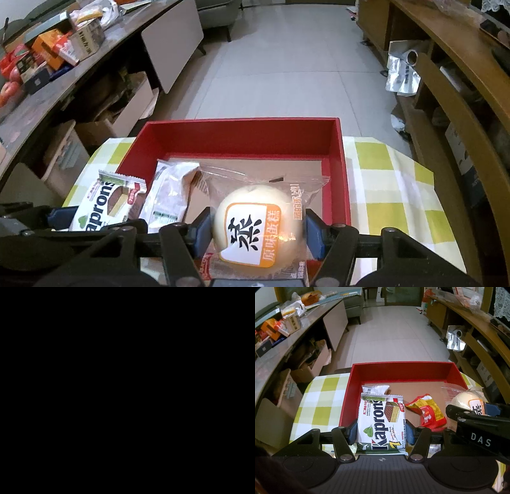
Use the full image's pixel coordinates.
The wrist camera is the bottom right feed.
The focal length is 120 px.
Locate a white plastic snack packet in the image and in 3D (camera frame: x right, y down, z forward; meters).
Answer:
[375,388], at (-0.017, -0.014, 0.303)

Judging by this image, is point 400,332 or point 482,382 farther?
point 400,332

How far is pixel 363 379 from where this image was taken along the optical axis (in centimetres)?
34.3

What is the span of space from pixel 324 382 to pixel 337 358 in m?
0.59

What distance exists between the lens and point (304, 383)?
1.797 ft

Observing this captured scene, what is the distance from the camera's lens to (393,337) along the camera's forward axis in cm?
101.4

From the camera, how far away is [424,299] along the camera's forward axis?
1135mm

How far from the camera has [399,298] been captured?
1.76 metres

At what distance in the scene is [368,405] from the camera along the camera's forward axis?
148 millimetres

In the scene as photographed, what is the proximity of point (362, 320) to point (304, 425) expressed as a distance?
1513mm

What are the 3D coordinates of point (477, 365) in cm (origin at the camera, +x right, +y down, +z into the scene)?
(60.5, -18.1, 56.2)

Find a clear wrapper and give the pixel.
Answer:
(463,398)

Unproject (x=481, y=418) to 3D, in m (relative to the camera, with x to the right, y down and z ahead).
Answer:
(0.088, 0.022, 0.077)

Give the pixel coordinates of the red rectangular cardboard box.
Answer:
(349, 398)

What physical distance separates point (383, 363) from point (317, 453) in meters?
0.27

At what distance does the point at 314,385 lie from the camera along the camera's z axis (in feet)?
1.21

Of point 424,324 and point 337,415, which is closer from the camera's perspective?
point 337,415

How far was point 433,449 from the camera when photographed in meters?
0.22

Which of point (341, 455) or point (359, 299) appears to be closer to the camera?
point (341, 455)

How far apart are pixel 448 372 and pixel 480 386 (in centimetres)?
20.4
